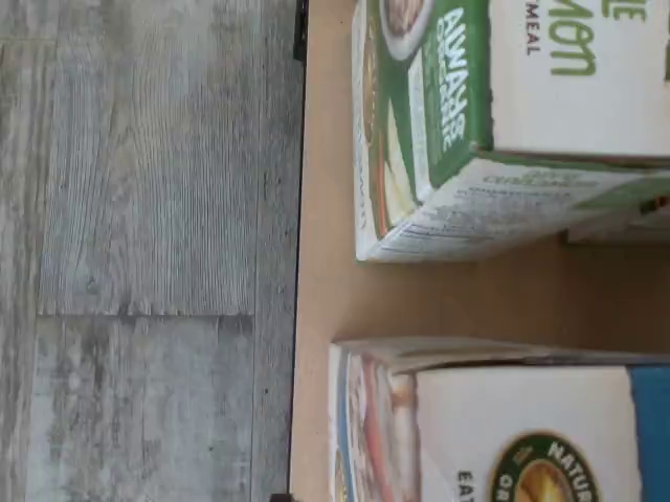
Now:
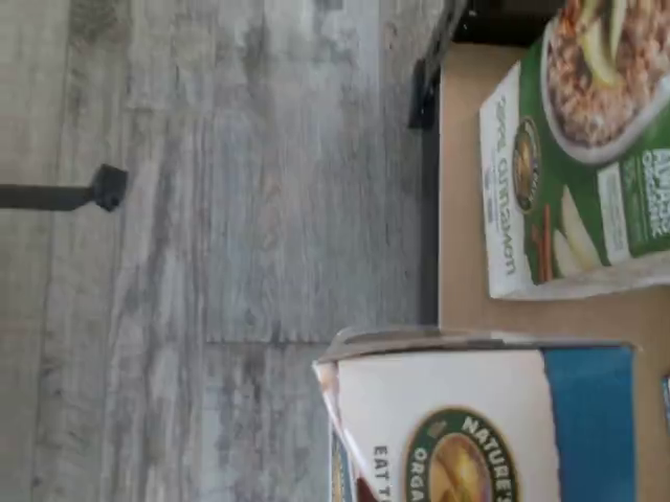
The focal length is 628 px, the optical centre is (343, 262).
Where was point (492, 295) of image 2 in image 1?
[358, 258]
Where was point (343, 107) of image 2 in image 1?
[216, 33]
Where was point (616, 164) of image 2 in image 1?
[419, 51]
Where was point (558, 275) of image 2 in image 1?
[389, 224]
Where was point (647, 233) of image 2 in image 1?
[440, 146]
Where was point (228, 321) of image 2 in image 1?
[66, 289]
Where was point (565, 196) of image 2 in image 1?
[389, 112]
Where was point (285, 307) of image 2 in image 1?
[137, 273]
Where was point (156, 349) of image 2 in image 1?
out of view
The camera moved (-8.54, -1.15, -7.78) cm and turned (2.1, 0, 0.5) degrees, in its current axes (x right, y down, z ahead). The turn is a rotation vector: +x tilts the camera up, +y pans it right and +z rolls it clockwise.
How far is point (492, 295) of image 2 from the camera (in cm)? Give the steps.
Same point in image 1: (358, 258)
Lens distortion: small
Corrected for the turn = (358, 258) rotated by (-2.1, 0, -0.5) degrees = (358, 281)
Parallax in x = 358 - 492 = -134 px
Pixels from centre = 358 - 343 = 15 px
Depth = (focal length * move right - pixels from centre * move ahead) / parallax = (628 * (-8.54) - 15 * (-7.78)) / (-134) = (-5363.12 - (-116.7)) / (-134) = -5246.42 / (-134) = 39.2 cm
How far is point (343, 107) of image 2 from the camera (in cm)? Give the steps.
Same point in image 1: (216, 33)
Lens distortion: small
Corrected for the turn = (216, 33) rotated by (-2.1, 0, -0.5) degrees = (216, 60)
Parallax in x = 216 - 343 = -127 px
Pixels from centre = 216 - 343 = -127 px
Depth = (focal length * move right - pixels from centre * move ahead) / parallax = (628 * (-8.54) - (-127) * (-7.78)) / (-127) = (-5363.12 - 988.06) / (-127) = -6351.18 / (-127) = 50.0 cm
